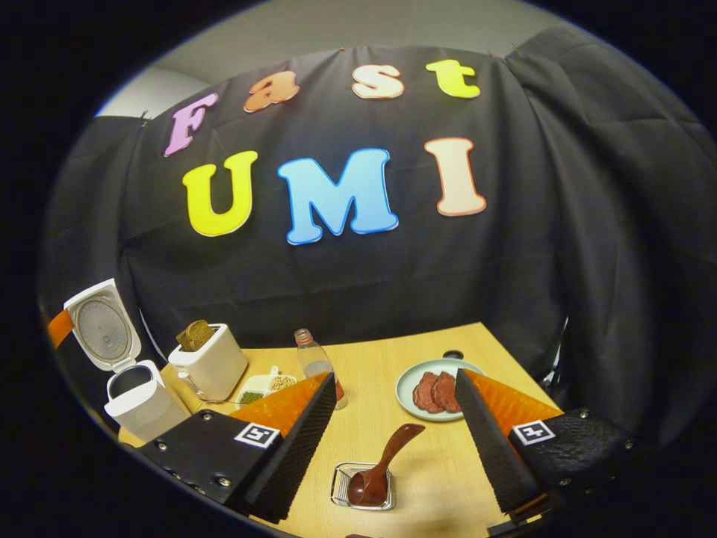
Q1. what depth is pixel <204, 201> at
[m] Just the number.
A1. 0.78

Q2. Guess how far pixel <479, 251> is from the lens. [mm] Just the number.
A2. 778

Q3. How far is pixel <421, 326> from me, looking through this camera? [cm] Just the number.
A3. 84

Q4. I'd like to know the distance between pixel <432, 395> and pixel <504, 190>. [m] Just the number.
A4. 0.80

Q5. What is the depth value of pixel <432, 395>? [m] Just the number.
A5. 0.45

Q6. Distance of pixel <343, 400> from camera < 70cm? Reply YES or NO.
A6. YES

